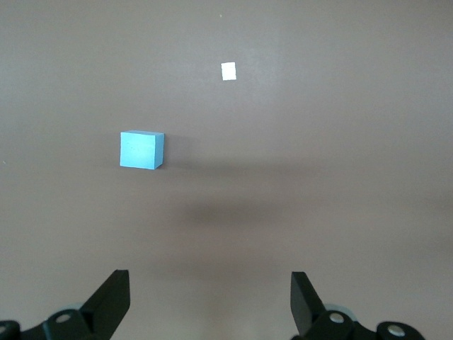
**Question:** Sideways move to line up with the blue block near (x=142, y=146), please.
(1) right: 139 mm (2) left: 139 mm
**Answer:** (2)

**Question:** From the fingertips, how far forward (along the gripper axis) is the blue block near (x=142, y=146)?
(1) 837 mm (2) 515 mm (3) 317 mm
**Answer:** (3)

**Question:** What is the up/down distance the TCP must travel in the tool frame to align with the blue block near (x=142, y=146)?
(1) up: 80 mm (2) down: 80 mm
**Answer:** (1)

